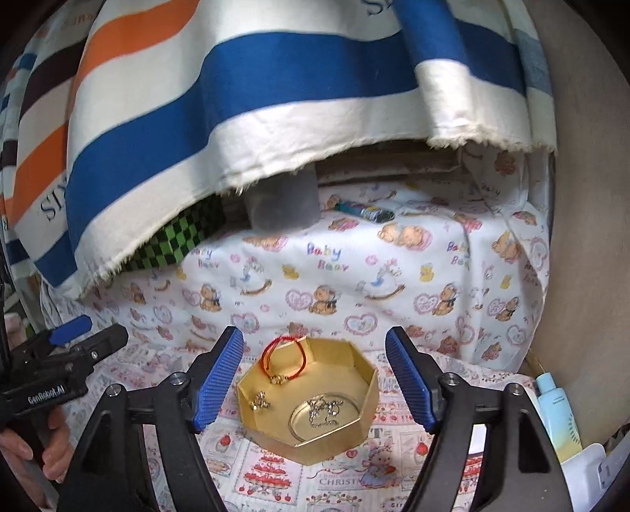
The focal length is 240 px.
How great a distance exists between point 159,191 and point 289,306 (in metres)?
0.175

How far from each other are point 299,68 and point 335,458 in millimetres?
294

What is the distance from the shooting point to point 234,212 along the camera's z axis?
33.1 cm

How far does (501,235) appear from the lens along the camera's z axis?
18.1cm

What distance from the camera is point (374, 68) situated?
0.171 meters

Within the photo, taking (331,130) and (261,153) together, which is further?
(331,130)

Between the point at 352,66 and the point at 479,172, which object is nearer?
the point at 352,66

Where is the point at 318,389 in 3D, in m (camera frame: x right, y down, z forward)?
(0.003, 0.133, 0.216)

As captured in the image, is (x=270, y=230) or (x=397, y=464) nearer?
(x=397, y=464)

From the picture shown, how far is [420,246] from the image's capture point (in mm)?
202

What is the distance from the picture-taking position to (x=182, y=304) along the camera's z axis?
26.9cm

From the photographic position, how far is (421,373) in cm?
7.3

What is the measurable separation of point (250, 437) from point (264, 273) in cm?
16.3

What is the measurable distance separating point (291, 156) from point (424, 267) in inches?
5.96

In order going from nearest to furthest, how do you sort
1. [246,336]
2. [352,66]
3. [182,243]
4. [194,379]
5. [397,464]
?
1. [194,379]
2. [397,464]
3. [352,66]
4. [182,243]
5. [246,336]

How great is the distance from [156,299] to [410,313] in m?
0.315

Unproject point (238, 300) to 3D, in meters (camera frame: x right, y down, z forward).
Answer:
(-0.085, 0.049, 0.256)

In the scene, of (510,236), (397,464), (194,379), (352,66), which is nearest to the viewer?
(194,379)

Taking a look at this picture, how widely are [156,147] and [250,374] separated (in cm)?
23.3

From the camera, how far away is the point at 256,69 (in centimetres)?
12.2

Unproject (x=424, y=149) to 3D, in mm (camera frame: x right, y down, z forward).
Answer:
(164, -161, 313)

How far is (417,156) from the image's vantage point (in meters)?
0.301

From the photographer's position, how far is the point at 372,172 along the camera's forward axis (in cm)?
29.5
